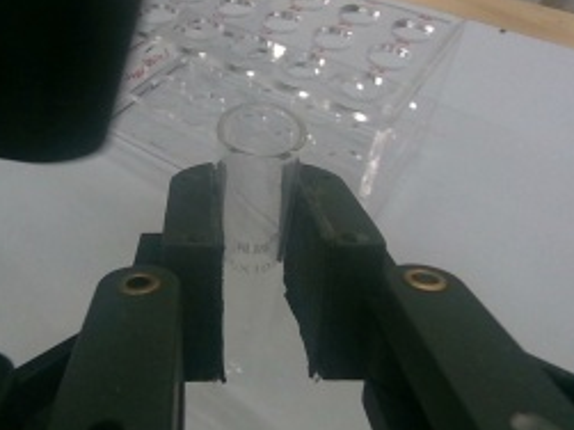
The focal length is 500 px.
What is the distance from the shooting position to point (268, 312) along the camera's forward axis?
199mm

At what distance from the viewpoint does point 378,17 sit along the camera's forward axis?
8.57 inches

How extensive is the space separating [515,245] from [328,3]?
0.135 m

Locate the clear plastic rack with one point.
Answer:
[282,42]

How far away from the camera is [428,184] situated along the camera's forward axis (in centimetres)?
25.6

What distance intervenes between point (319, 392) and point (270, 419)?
0.066 feet

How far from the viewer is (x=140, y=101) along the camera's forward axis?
0.261 m

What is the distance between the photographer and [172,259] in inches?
2.94

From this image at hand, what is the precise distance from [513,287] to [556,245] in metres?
0.034

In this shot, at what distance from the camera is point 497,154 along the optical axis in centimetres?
27.4

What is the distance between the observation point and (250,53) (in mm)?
196

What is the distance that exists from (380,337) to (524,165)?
223 millimetres

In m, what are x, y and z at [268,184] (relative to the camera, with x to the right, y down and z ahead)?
(-0.003, -0.005, 0.084)

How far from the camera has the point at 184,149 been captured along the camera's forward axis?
0.837ft

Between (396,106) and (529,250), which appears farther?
(529,250)

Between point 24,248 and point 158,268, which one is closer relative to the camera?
point 158,268

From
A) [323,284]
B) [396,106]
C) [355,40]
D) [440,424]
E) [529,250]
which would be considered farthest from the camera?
[529,250]

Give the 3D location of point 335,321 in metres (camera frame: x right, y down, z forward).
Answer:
(0.007, 0.017, 0.080)
